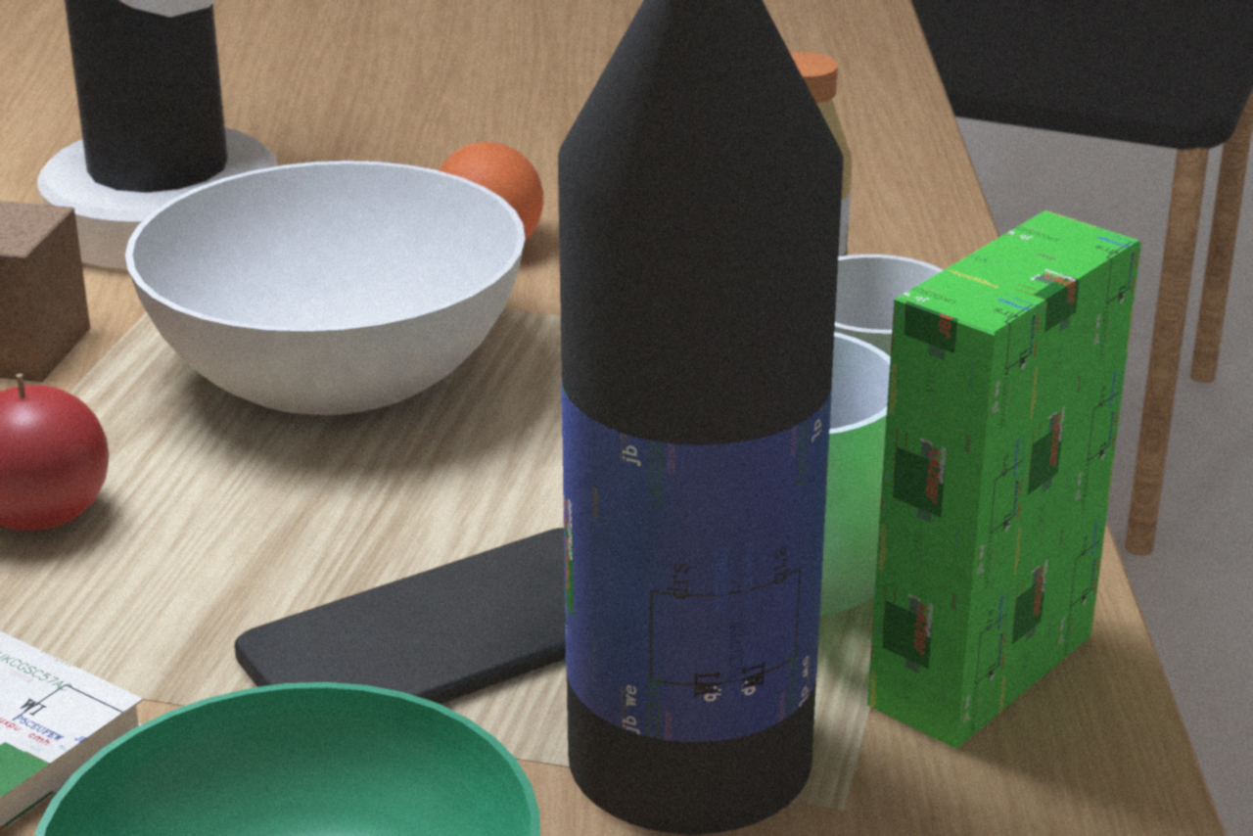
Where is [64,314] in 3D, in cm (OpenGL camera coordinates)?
(-26.7, 4.9, -105.8)

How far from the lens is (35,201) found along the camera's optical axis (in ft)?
4.009

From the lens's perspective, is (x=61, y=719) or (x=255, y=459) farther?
(x=255, y=459)

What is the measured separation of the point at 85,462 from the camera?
91.0cm

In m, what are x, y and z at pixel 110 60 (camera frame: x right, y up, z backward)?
(-0.258, 0.179, -1.112)

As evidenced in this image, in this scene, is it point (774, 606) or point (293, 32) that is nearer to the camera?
point (774, 606)

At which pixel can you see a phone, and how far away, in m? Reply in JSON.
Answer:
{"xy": [427, 627], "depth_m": 0.856}

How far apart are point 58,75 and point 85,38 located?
0.286 meters

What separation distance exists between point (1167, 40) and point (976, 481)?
1505 mm

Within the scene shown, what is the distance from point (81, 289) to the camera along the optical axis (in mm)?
1075

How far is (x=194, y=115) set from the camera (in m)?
1.138

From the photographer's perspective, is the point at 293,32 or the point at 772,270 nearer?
the point at 772,270

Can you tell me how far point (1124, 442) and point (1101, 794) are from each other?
165.2cm

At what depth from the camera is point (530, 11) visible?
148.9 cm

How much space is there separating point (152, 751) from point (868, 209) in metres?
0.594

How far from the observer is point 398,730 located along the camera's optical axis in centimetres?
76.2

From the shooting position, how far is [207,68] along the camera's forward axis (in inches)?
44.78

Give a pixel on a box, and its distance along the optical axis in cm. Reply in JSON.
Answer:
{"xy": [997, 471], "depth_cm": 75.4}

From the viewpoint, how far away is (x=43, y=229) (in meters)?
1.035
